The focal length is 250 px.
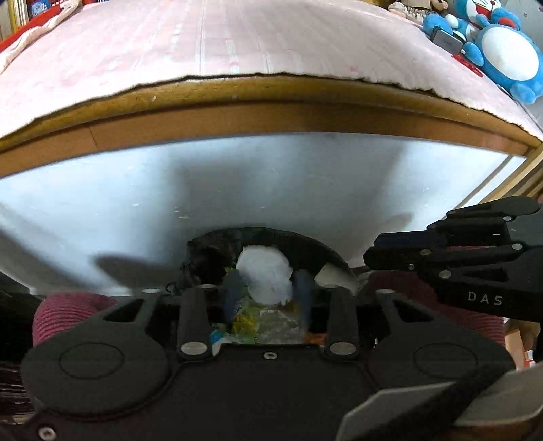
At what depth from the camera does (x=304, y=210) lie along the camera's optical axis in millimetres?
385

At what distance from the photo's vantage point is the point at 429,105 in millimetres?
186

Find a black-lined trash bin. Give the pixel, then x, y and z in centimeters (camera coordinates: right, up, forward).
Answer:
(305,244), at (5.4, -4.6, 37.9)

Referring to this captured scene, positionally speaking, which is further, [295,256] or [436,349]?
[295,256]

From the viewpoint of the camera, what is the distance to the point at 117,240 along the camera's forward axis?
1.186 feet

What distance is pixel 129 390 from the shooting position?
0.038m

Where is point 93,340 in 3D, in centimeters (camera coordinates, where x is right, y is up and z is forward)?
(-4.9, -3.5, 5.1)

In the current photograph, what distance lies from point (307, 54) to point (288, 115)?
55mm

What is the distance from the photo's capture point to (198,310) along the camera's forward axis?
80 mm

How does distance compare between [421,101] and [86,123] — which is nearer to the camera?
[86,123]

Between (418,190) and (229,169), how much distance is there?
0.341 m

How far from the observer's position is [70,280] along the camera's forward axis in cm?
46.4

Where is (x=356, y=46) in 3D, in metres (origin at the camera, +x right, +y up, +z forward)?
(0.083, 0.161, 0.194)

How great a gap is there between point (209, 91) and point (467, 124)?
11.51 inches

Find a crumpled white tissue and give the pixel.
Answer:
[266,275]

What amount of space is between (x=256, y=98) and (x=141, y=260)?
0.393 meters

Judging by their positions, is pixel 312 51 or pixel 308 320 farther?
pixel 312 51

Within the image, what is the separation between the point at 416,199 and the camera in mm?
434

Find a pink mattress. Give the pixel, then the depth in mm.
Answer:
[237, 40], 166 mm

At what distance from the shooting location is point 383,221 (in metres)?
0.486
